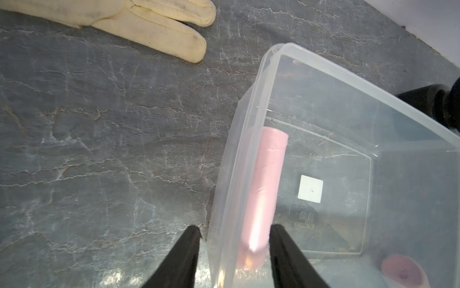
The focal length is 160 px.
1. If the end effector should aim straight at the cream glove, what in-plane move is needed? Give it in cm. Reply in plain English.
Move 9 cm left and 12 cm up.
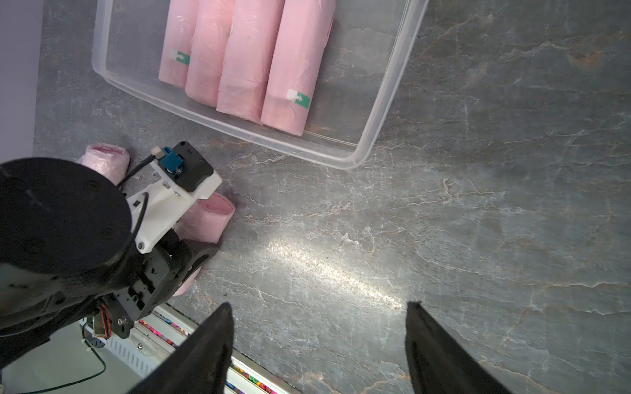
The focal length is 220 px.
2. If the end effector should aim straight at the storage box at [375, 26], what in-plane move is needed? Give it in cm. Reply in plain English.
Move 6 cm right and 13 cm up.
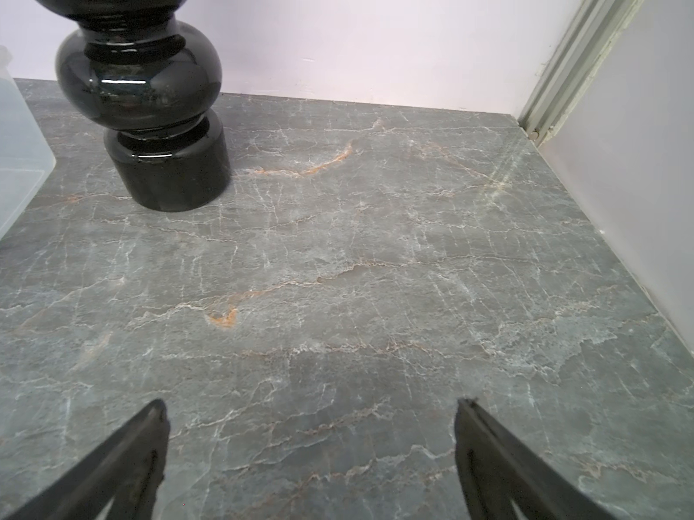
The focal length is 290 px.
3. If the end effector should aim straight at the black vase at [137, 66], what in-plane move is needed? Give it in cm. Reply in plain English.
Move 10 cm left and 10 cm up.
